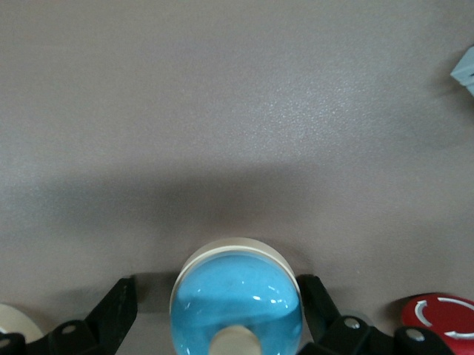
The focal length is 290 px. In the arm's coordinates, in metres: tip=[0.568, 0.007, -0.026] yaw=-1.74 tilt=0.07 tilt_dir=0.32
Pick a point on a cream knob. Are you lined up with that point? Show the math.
Cream knob: at (235, 342)
Where the gripper would land: (219, 282)
Gap right in the image: about 0.011 m
Gap up in the image: about 0.002 m
Image right, in the arm's axes = (cos(yaw), sin(yaw)) = (cos(-1.74), sin(-1.74)) = (-0.168, -0.986)
Image up, in the arm's axes = (-sin(yaw), cos(yaw)) = (0.986, -0.168)
Move = gap right * image right + gap up * image up = 0.011 * (-0.168, -0.986) + 0.002 * (0.986, -0.168) = (0.000, -0.011) m
Target = tip + move = (0.568, 0.007) + (0.000, -0.011) = (0.568, -0.004) m
Distance to move = sqrt(0.000^2 + (-0.011)^2) = 0.011 m
Lined up (within 0.02 m)? 0.011 < 0.02, so yes
